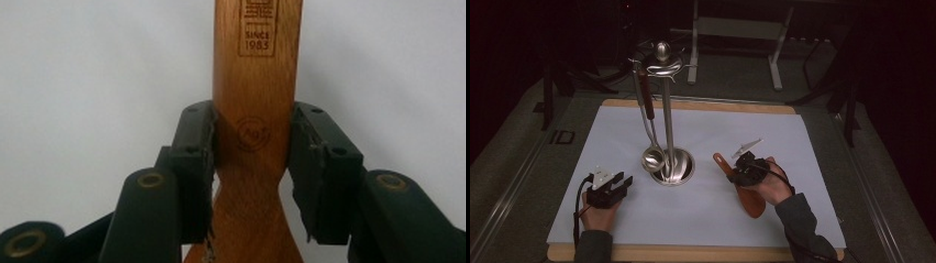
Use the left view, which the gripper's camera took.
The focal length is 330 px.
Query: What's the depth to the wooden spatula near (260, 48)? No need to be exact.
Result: 9cm
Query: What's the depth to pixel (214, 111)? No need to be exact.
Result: 10cm
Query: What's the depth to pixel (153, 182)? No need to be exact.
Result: 7cm
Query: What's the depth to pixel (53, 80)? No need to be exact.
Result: 18cm
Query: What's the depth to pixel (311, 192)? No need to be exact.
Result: 8cm
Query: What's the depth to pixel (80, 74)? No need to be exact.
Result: 18cm
